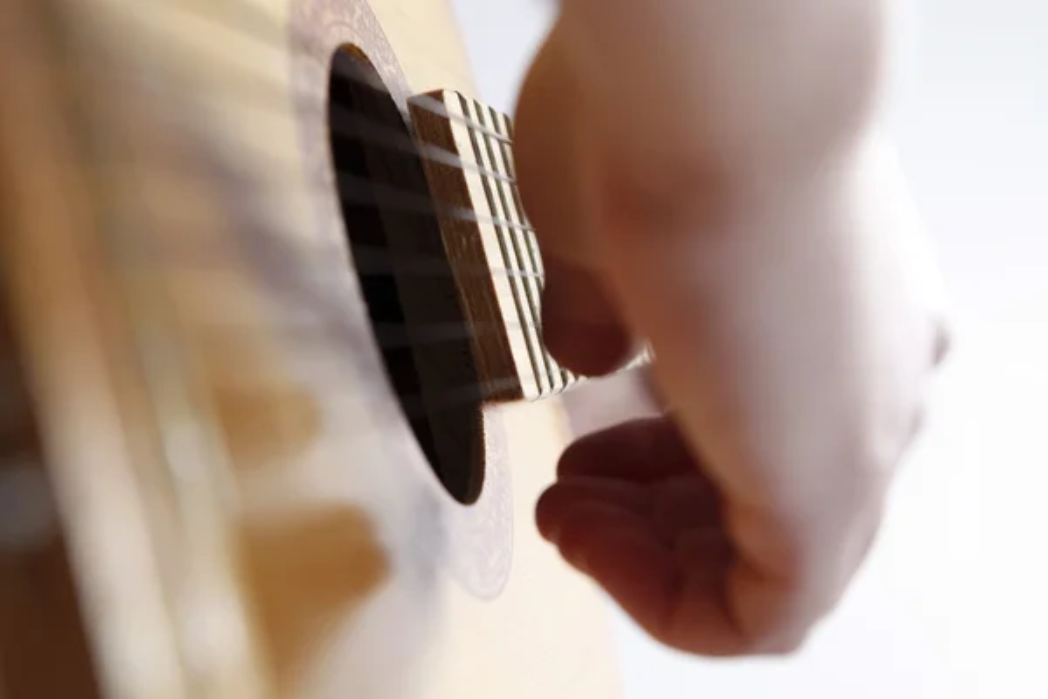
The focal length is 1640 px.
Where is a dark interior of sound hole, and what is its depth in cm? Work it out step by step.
Pixel: (406, 285)
Edges: (343, 51), (468, 502)
Size in the image = √((468 − 343)² + (502 − 51)²) = 468 px
Actual size ≈ 8.8 cm
Distance = focal length × actual size / size in the image = 1640 × 8.8 / 468 = 30.8 cm
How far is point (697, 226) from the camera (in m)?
0.21
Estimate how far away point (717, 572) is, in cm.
25.7
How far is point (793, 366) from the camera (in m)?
0.22
